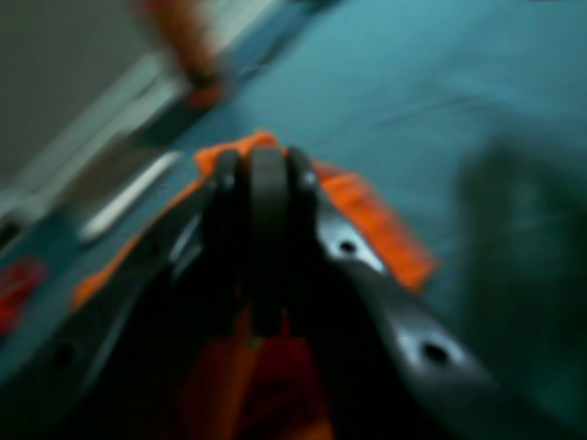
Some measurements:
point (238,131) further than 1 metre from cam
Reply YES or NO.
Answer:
NO.
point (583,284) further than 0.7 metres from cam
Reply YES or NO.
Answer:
NO.
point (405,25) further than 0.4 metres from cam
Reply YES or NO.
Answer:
YES.
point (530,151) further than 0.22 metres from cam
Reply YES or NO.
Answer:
YES.
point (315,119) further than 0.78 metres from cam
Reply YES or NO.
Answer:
NO.
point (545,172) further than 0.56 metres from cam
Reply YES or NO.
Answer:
NO.
